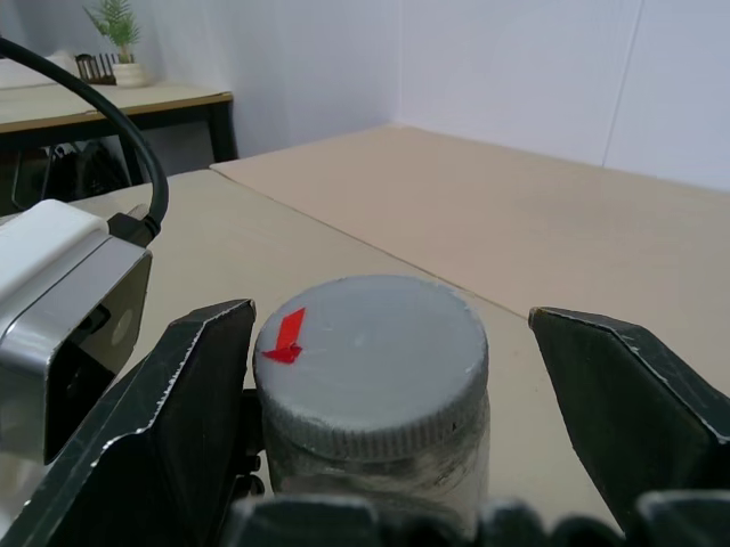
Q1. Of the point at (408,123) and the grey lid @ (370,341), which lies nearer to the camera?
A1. It looks like the grey lid @ (370,341) is nearer.

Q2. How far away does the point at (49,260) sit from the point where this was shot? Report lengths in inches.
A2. It's 3.7 inches away.

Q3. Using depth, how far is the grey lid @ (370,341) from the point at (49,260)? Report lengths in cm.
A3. ~7.0 centimeters

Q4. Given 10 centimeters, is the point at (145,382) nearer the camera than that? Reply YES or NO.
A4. YES

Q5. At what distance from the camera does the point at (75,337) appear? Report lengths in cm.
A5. 8.9 centimeters or so.

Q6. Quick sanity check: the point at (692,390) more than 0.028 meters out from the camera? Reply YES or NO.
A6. YES

